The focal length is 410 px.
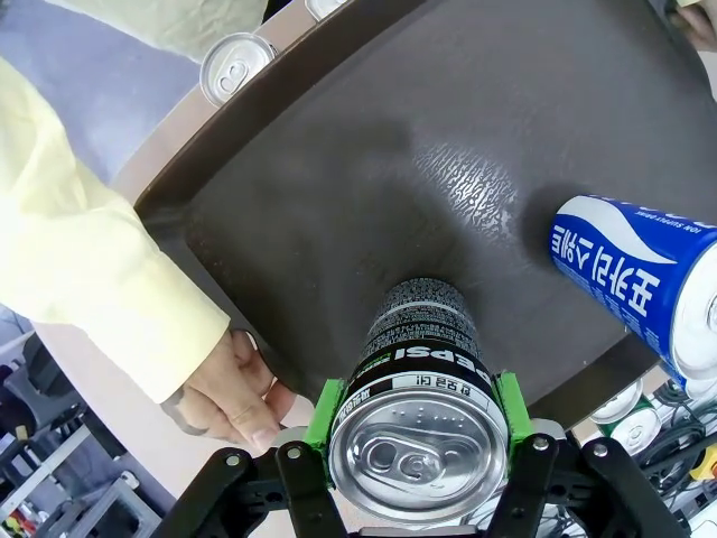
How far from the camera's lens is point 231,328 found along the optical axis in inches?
10.05

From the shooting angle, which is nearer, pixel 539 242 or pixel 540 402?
pixel 539 242

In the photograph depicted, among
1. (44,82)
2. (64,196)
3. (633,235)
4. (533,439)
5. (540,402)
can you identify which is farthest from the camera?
(44,82)

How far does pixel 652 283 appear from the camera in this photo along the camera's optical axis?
0.380 feet

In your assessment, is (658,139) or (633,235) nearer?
(633,235)

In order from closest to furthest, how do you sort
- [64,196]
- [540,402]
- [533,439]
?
1. [533,439]
2. [64,196]
3. [540,402]

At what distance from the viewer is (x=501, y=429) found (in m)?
0.10

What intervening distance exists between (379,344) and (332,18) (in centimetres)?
15.7

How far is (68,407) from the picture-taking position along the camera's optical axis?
1.41 meters

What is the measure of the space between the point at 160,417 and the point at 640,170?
58.8cm

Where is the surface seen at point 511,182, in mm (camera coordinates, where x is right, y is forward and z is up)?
(88, 217, 52)

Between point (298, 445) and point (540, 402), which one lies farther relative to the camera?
point (540, 402)

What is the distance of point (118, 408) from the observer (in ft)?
1.63

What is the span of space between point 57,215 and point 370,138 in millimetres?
179

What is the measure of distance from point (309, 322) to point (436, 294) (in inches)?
3.69

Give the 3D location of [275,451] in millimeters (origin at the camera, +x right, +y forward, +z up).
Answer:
(-23, 106, -50)

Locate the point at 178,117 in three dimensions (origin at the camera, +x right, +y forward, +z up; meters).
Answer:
(-0.186, 0.374, 0.163)

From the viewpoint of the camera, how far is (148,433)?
1.646 feet

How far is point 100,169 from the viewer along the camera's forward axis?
128.5cm

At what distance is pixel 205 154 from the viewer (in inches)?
8.44

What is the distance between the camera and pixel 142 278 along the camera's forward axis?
193mm

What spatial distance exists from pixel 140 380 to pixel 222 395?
48 mm

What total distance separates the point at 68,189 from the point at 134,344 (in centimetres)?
9.7
